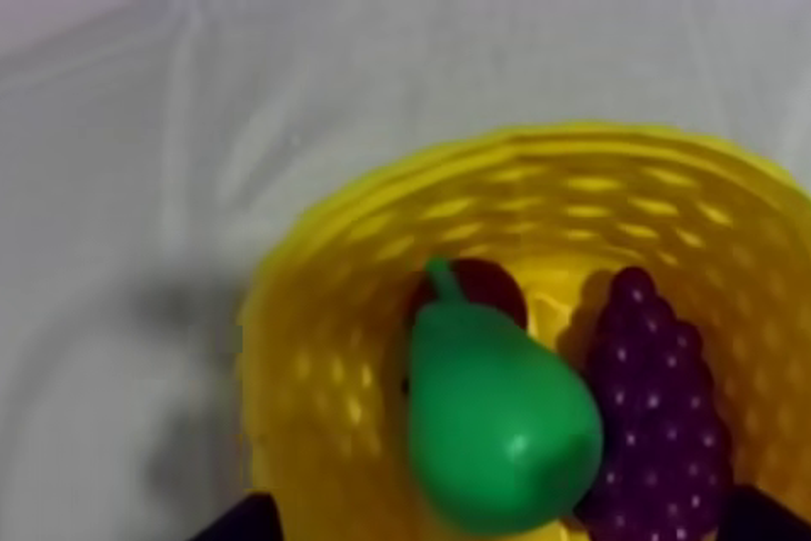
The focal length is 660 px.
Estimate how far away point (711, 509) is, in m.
0.246
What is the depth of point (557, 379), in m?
0.229
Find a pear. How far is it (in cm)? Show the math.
Position in the image: (499, 431)
Endpoints: (408, 396), (594, 396)
Span in the image = 594 - 408 = 186 px
Actual span ~ 6.7 cm
Distance from the camera = focal length * actual span / span in the image = 660 * 6.7 / 186 = 23.8 cm
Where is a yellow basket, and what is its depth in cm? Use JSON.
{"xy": [772, 289], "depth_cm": 21.4}
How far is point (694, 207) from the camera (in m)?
0.224
